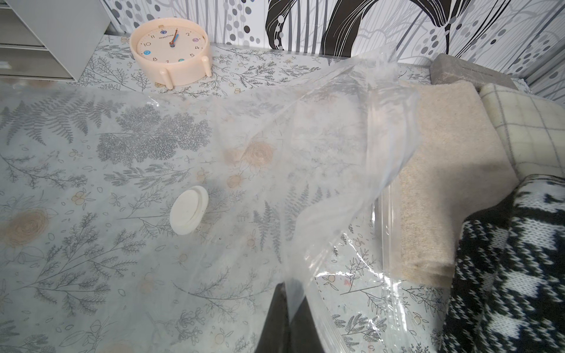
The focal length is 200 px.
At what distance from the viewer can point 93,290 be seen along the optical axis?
0.688 ft

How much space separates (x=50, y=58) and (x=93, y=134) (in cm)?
12.4

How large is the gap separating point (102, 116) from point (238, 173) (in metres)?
0.23

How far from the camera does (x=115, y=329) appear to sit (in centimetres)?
19.8

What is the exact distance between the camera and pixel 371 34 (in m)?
0.43

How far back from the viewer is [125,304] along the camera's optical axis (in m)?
0.21

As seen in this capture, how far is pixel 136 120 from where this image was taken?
30.5 cm

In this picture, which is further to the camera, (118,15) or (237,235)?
(118,15)

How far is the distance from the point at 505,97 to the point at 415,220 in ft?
0.98

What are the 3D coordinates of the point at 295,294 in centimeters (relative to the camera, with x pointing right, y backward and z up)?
(0.4, -8.4, -4.6)

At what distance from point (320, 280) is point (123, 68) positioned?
0.45 meters

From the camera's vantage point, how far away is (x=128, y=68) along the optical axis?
1.142 feet

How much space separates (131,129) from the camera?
297 mm

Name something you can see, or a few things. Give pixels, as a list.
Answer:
- vacuum bag [306, 146]

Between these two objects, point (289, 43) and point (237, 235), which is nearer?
point (237, 235)

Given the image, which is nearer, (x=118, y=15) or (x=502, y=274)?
(x=502, y=274)

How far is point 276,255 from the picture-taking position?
244 mm

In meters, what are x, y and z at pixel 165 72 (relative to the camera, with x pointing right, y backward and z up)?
(-0.188, -0.311, 0.154)
